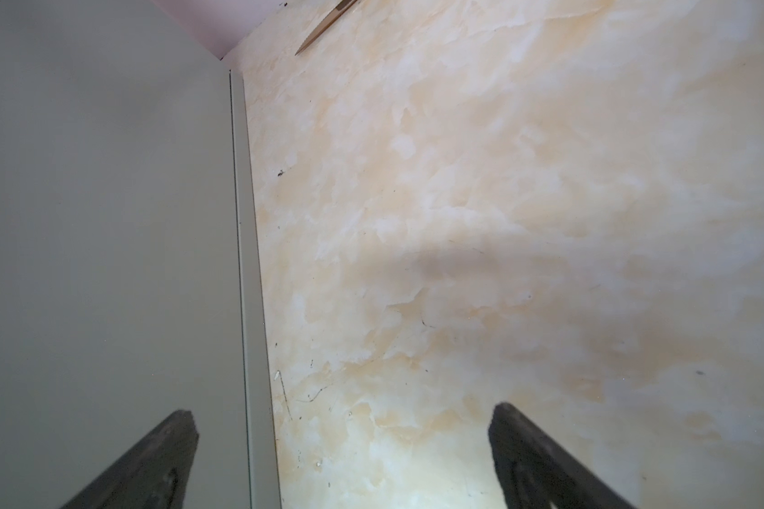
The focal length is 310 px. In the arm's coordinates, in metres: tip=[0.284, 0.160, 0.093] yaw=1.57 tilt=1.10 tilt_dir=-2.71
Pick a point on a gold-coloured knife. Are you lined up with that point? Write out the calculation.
Gold-coloured knife: pixel (313, 36)
Spot straight below the gripper: (441, 419)
Offset right in the picture ~ -0.084 m
Offset up in the picture ~ 0.363 m
Picture right, in the arm's axes = (cos(yaw), sin(yaw)) = (cos(1.57), sin(1.57)) = (0.001, 1.000)
Picture up, in the arm's axes = (-sin(yaw), cos(yaw)) = (-1.000, 0.001)
Move = offset right * picture right + offset up * picture up = -0.084 * (0.001, 1.000) + 0.363 * (-1.000, 0.001) = (-0.363, -0.084) m
Target = tip + move = (0.284, 0.160) + (-0.363, -0.084) = (-0.079, 0.076) m
Length of the move = sqrt((-0.363)**2 + (-0.084)**2) = 0.373 m
Lined up (within 0.02 m)? 0.373 >= 0.02, so no
